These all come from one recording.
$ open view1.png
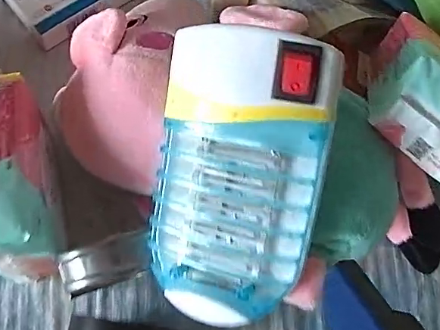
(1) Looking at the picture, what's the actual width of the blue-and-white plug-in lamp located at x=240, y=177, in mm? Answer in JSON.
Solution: {"answer_mm": 62}
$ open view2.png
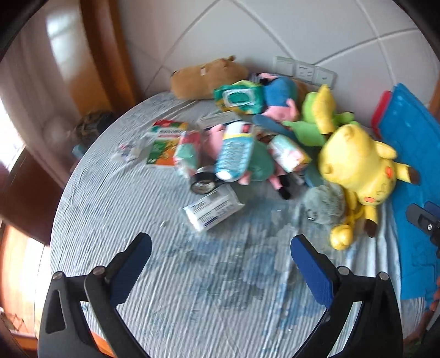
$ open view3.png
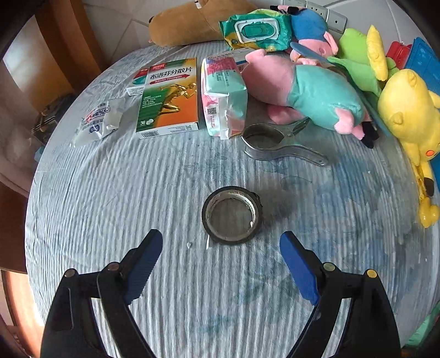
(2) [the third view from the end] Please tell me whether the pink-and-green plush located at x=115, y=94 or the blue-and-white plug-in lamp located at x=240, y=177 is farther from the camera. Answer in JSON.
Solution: {"answer": "pink-and-green plush"}
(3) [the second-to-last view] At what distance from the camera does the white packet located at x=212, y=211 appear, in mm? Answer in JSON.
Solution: {"answer_mm": 323}
